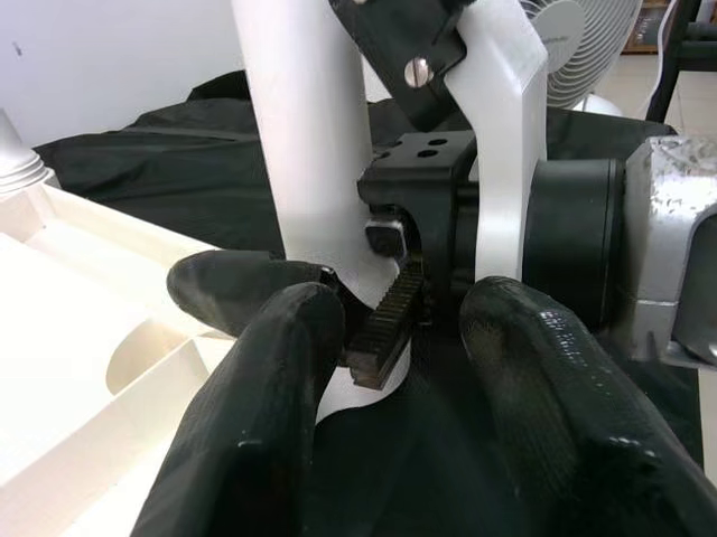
Input: Pixel (649, 294) and pixel (270, 283): which one is nearer to the camera?
Output: pixel (649, 294)
Input: Figure out whether pixel (50, 418) or pixel (641, 188) is nearer the camera.
Output: pixel (641, 188)
Input: distance from camera to pixel (62, 177)? Say it as you would aloud.
Output: forty-one centimetres
Input: the depth at pixel (189, 262)? Say it as you would aloud.
Output: fourteen centimetres
Input: depth from camera for pixel (694, 178)
Say it as you would aloud.
Output: nine centimetres
Input: how far pixel (694, 178) from pixel (270, 283)
Say it as you would aloud.
Output: ten centimetres
